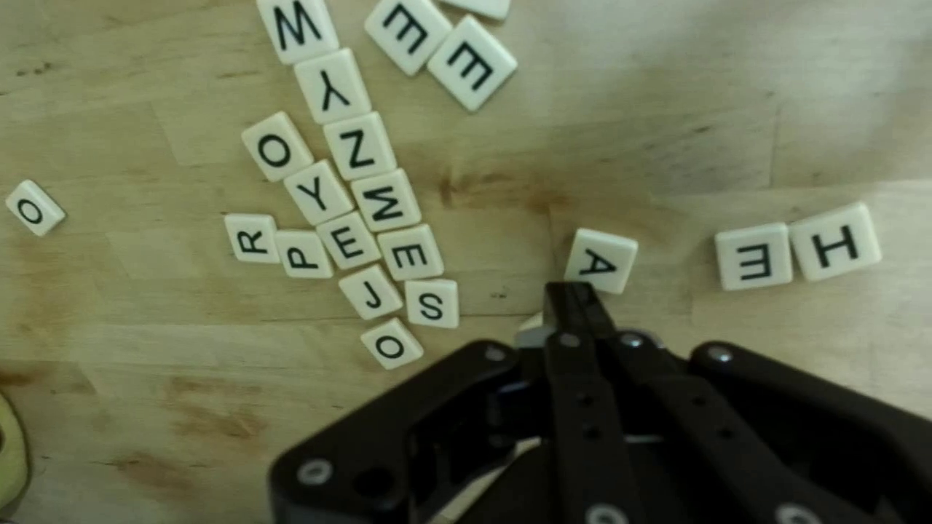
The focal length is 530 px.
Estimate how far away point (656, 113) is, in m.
0.144
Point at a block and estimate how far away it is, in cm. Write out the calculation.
Location: (602, 260)
Edge pixels: (569, 252), (631, 269)
Span in pixels = sqrt((631 - 569)^2 + (269 - 252)^2) = 64 px
Physical span ≈ 2.0 cm
Depth = focal length * physical span / span in pixels = 530 * 2.0 / 64 = 16.6 cm
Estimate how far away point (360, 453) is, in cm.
9.0
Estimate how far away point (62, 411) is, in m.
0.297
